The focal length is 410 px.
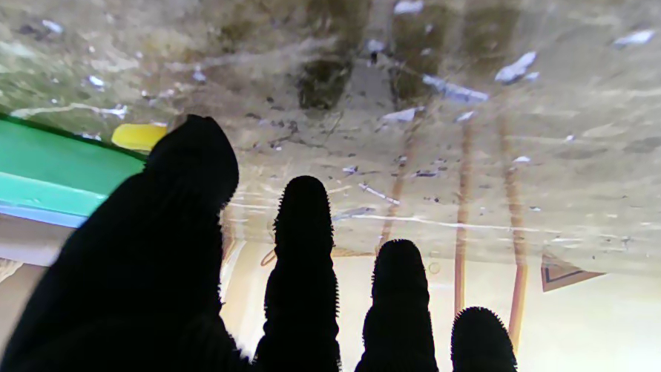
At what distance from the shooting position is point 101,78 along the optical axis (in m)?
0.113

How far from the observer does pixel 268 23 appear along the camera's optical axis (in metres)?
0.084

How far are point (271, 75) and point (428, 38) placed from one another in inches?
1.57

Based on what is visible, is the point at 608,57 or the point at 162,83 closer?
the point at 608,57

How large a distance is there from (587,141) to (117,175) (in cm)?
17.7

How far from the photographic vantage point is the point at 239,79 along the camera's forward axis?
0.108 metres

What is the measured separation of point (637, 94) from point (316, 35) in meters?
0.076

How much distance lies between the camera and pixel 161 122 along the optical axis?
145 mm

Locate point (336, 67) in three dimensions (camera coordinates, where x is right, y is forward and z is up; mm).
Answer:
(1, 99, 29)

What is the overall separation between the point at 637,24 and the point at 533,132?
1.99 inches

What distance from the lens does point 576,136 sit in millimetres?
129

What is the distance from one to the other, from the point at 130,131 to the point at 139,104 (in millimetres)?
34

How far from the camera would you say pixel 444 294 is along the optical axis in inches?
20.38

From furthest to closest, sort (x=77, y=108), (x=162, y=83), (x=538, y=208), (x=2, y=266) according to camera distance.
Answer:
(x=2, y=266) > (x=538, y=208) > (x=77, y=108) > (x=162, y=83)

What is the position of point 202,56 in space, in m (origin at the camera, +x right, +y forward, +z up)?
(-0.032, 0.097, 0.032)

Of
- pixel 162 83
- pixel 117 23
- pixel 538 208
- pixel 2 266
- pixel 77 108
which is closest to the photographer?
pixel 117 23

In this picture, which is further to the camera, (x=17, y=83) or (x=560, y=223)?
(x=560, y=223)

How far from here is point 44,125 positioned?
15.9 cm

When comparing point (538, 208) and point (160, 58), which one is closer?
point (160, 58)

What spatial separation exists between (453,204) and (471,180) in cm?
4.8

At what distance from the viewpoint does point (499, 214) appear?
0.785 feet

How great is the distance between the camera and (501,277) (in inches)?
19.86

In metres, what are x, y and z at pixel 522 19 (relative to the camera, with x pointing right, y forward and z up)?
(0.035, 0.079, 0.030)
